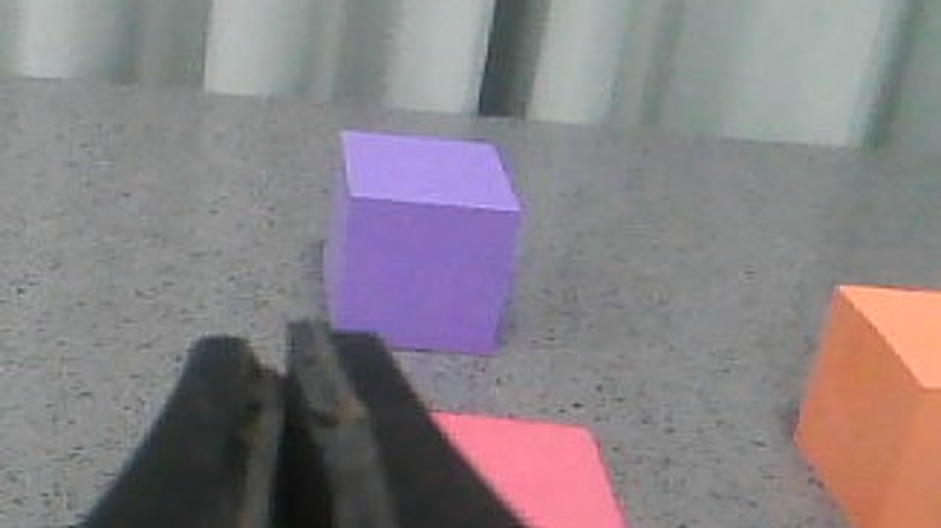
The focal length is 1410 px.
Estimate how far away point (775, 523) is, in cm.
44.3
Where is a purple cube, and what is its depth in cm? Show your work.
Position in the image: (428, 212)
Opposite edges: (407, 348), (436, 140)
Size in pixels = sqrt((436 - 407)**2 + (348 - 140)**2) = 210 px
Physical size ~ 8.0 cm
Depth = focal length * physical size / size in pixels = 1410 * 8.0 / 210 = 53.7 cm
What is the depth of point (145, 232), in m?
0.578
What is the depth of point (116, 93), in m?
0.718
